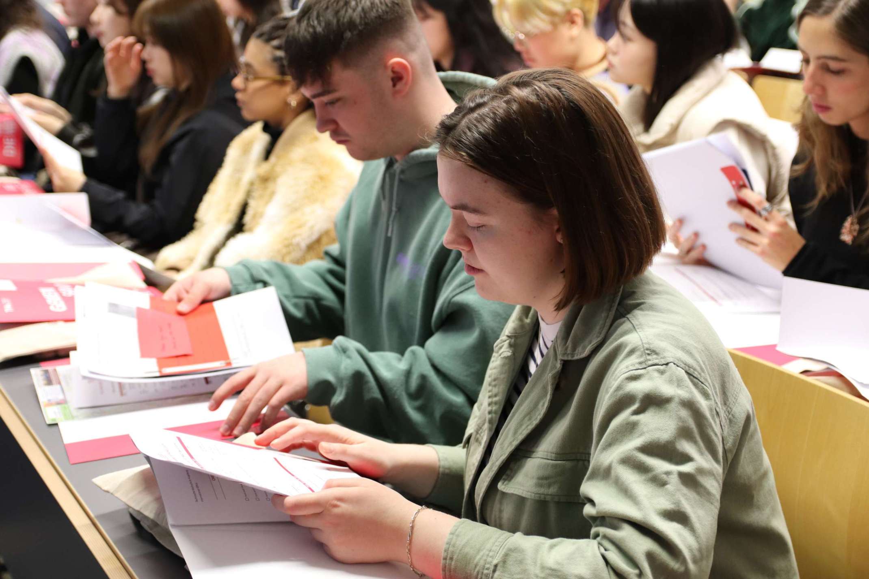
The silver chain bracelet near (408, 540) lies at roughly 1.14 metres from the camera.
